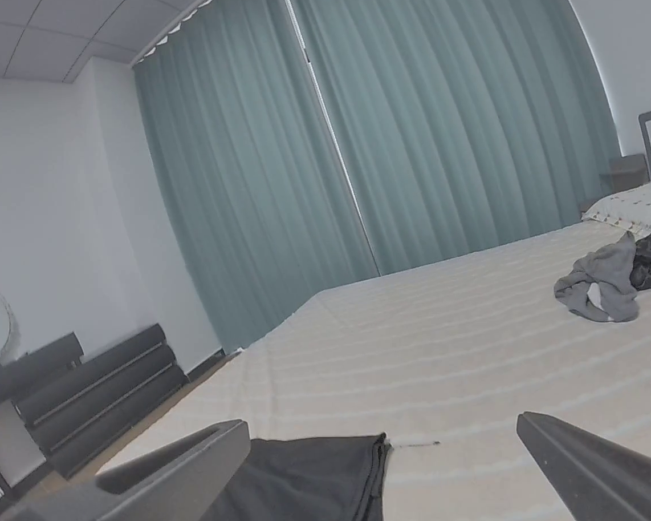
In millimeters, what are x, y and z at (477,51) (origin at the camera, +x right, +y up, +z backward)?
(825, 1231, -1362)

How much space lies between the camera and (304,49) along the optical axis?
68.46 inches

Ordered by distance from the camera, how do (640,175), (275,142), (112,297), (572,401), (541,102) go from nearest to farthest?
(572,401) < (640,175) < (541,102) < (275,142) < (112,297)

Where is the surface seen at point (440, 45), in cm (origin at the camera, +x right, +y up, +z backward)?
(62.6, 127.2, -143.3)

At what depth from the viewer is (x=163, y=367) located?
83.16 inches

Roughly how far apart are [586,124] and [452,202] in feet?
3.163

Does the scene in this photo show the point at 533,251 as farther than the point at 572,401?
Yes

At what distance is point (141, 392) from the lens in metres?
1.886

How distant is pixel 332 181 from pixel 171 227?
1536mm

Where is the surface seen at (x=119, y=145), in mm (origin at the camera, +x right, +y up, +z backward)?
(-1729, 945, -2172)

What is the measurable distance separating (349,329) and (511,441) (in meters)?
0.682

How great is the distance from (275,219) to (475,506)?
200.8 centimetres

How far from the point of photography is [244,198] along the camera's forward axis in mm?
2161

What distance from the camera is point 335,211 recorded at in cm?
191.7

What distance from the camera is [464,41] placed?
54.12 inches

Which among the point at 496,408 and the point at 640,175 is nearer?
the point at 496,408

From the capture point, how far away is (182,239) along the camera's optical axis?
8.213 feet

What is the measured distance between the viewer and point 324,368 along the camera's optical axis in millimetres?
745

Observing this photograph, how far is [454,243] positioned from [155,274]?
2.228 meters

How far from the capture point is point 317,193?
1.934m

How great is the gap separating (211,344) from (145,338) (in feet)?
1.992

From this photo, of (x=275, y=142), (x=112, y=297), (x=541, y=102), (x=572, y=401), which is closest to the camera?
(x=572, y=401)

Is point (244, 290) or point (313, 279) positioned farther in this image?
point (244, 290)
